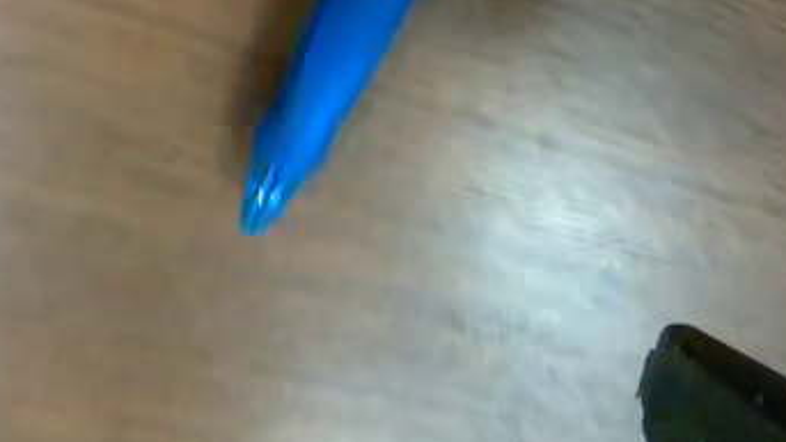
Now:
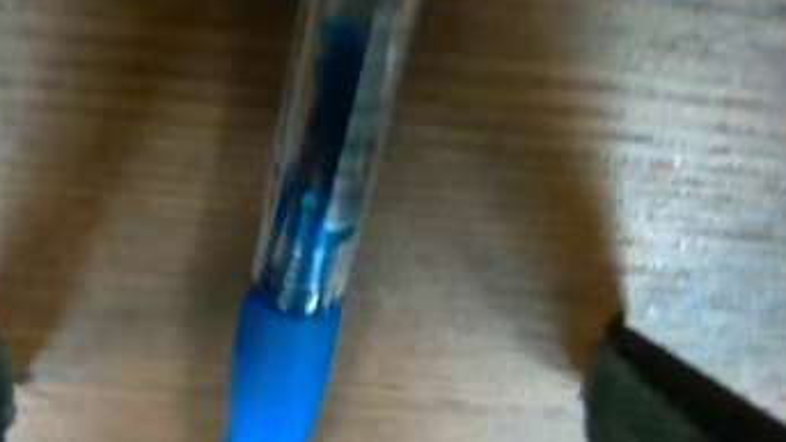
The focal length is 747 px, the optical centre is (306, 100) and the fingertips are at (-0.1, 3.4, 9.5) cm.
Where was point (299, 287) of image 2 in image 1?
out of view
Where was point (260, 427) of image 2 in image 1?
[330, 57]
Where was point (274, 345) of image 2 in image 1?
out of view
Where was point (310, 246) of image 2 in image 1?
out of view
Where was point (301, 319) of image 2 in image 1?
out of view
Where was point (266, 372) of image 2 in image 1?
out of view
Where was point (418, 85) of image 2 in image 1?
out of view
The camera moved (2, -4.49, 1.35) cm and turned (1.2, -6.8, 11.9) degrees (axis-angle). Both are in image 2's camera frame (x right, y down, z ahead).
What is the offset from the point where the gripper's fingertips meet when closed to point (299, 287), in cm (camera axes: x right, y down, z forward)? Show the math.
In image 1: out of view, so can't triangulate
Depth ≈ 7.8 cm
Right of the camera = (x - centre x) * depth / focal length = (299 - 306) * 7.8 / 747 = -0.1 cm
Down from the camera = (y - centre y) * depth / focal length = (287 - 100) * 7.8 / 747 = 2.0 cm
From the fingertips = (right, down, depth) - fingertips = (-0.1, 2.0, 7.8) - (-0.1, 3.4, 9.5) = (0.0, -1.4, -1.7) cm
Would closing now pinch that exact spot? no
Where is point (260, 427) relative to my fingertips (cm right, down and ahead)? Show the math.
In image 1: (330, 57)
Lens distortion: small
Corrected for the turn = (330, 57) rotated by (-1.2, 6.8, -11.9) degrees = (411, 59)
Parallax in y = 59 - 427 = -368 px
Pixels from centre = 59 - 100 = -41 px
Depth = (focal length * move down - pixels from centre * move ahead) / parallax = (747 * (-4.49) - (-41) * 1.35) / (-368) = (-3354.03 - (-55.35)) / (-368) = -3298.68 / (-368) = 9.0 cm
Right of the camera = (x - centre x) * depth / focal length = (260 - 306) * 9.0 / 747 = -0.6 cm
Down from the camera = (y - centre y) * depth / focal length = (427 - 100) * 9.0 / 747 = 3.9 cm
From the fingertips = (right, down, depth) - fingertips = (-0.6, 3.9, 9.0) - (-0.1, 3.4, 9.5) = (-0.5, 0.5, -0.5) cm
Would closing now pinch that exact spot? yes
